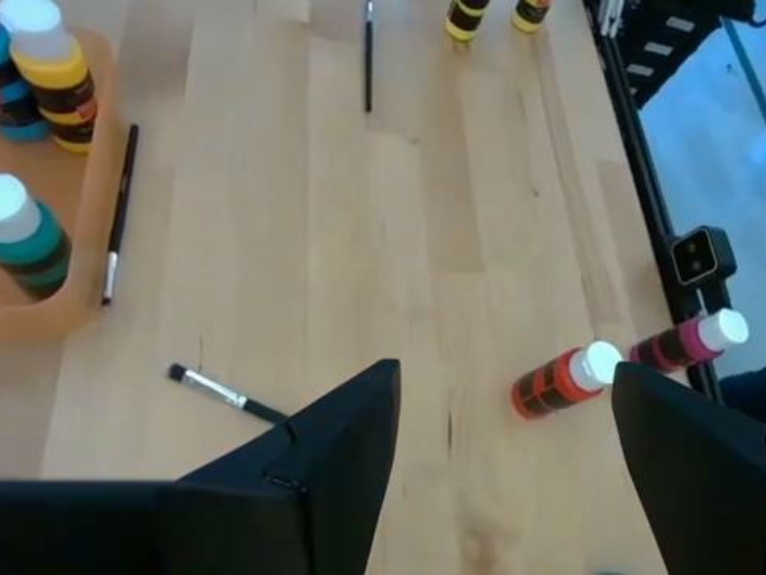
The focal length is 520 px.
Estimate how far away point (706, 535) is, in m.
0.073
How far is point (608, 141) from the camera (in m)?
0.550
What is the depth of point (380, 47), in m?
0.488
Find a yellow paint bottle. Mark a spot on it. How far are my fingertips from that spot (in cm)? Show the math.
Where the fingertips would meet: pixel (505, 383), depth ≈ 11.0 cm
Yellow paint bottle: pixel (47, 55), depth ≈ 28.0 cm
Forward = object depth − fingertip depth = 28.0 − 11.0 = 17.0 cm
Right of the fingertips ≈ -23.5 cm
Down from the fingertips ≈ -14.9 cm
Total distance = √(forward² + right² + down²) = √(17.0² + (-23.5)² + (-14.9)²) = 32.6 cm
